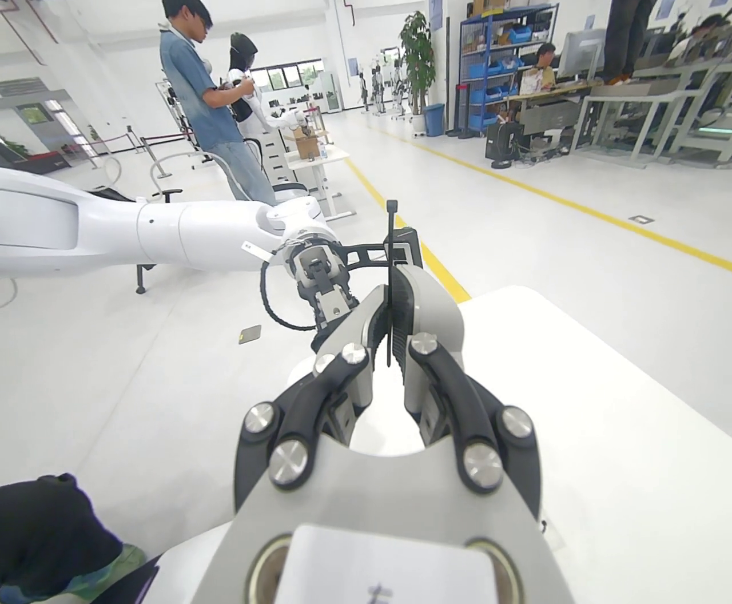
Behind the spot at (189, 67), at a greater camera distance, sits the spot at (206, 179), by 2.93 metres.
The distance between the camera and the spot at (624, 191) comes out to 2.36 metres.
Weighing the spot at (364, 469) against the spot at (206, 483) for camera distance, the nearer is the spot at (364, 469).
The depth of the spot at (572, 300) is 1.45 metres.
The straight-line distance between the spot at (572, 300) and the spot at (206, 179) is 5.54 metres.
The distance between the lens and the spot at (368, 63) is 5.86 metres.
The distance separating the spot at (364, 469) and the spot at (368, 63) is roughly 7.71 metres.
